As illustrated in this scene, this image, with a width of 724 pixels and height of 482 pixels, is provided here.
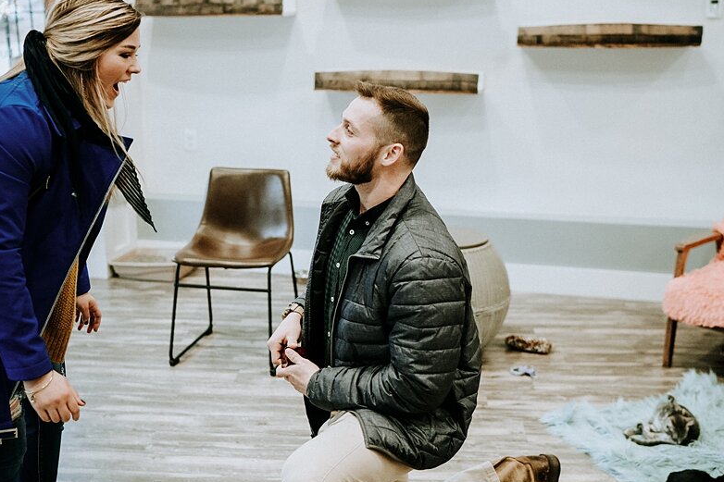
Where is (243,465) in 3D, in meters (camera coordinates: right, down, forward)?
(-0.39, 0.75, 2.72)

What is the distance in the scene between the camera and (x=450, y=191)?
4.79 metres

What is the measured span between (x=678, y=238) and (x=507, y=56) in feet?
4.39

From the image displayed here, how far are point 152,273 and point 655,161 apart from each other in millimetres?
2870

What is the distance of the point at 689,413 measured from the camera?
2966 millimetres

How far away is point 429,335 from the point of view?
5.43ft

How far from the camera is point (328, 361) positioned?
6.20 ft

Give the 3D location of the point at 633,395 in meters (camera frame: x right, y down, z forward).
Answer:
(1.08, 0.62, 3.32)

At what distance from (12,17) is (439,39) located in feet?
8.30

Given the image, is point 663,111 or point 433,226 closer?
point 433,226

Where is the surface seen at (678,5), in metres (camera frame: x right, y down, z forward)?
(1.65, -1.23, 4.35)

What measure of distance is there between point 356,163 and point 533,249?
9.98ft

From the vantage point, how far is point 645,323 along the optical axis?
4170 mm

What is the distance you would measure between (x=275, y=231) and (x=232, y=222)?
0.21m

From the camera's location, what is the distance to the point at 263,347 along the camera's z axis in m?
3.76

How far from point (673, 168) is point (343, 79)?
1863 mm

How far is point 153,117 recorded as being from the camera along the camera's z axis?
16.4 ft

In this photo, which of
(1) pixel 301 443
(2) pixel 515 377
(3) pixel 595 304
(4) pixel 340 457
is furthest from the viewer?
(3) pixel 595 304

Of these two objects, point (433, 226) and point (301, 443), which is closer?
point (433, 226)

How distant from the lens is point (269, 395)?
3.26 metres

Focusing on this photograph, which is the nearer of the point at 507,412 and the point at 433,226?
the point at 433,226

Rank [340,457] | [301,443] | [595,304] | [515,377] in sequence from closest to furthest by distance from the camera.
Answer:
[340,457] → [301,443] → [515,377] → [595,304]

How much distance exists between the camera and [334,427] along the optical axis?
1.74 metres
